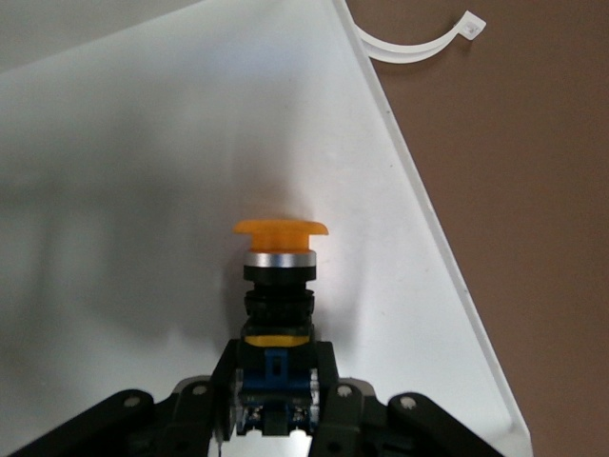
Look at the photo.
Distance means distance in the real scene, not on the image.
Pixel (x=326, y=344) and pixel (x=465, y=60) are 315 millimeters apart.
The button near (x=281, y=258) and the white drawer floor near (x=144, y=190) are 85 millimeters apart.
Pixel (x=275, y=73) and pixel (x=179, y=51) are 47 millimeters apart.
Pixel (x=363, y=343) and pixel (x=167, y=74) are 162 millimeters apart.
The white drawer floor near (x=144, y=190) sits 176 millimeters from the camera.
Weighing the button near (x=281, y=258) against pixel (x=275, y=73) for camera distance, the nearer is the button near (x=281, y=258).
